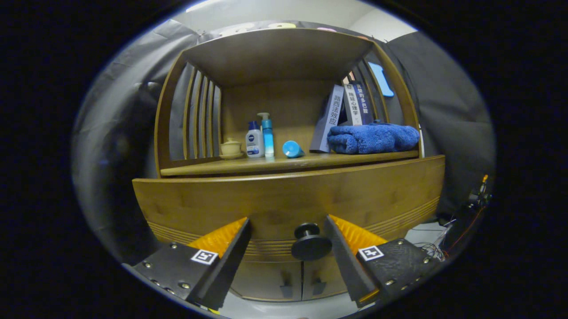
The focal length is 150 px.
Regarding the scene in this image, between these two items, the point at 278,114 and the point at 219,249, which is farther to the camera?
the point at 278,114

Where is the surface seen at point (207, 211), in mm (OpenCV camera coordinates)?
(-97, 64, 150)

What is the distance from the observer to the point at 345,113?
408mm

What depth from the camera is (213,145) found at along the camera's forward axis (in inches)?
18.01

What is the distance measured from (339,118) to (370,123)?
0.11 meters

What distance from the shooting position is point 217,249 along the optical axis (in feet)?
0.26

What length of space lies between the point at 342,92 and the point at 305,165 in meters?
0.35

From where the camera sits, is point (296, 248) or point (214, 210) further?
point (214, 210)

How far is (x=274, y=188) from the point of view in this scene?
149 millimetres

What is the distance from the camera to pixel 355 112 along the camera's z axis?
0.38m

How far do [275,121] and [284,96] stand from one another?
0.435 ft

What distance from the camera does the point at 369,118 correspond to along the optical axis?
369mm

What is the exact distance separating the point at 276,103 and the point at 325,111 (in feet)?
0.73

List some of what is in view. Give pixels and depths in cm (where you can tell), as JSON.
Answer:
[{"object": "blue cylindrical container", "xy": [293, 149], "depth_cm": 26.0}, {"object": "small pale lidded cup", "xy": [230, 147], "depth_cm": 44.4}, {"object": "slim clear-blue pump bottle", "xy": [267, 135]}, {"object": "countertop", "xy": [284, 165]}, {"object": "round dark knob", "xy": [310, 243], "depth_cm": 11.7}, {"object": "drawer", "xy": [288, 202], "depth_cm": 15.2}]

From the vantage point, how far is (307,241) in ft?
0.39

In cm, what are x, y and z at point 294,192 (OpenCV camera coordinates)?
(0.7, 3.3, 15.0)

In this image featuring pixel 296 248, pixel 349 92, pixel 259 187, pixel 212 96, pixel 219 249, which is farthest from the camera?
pixel 212 96

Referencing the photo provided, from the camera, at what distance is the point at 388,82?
0.60 meters
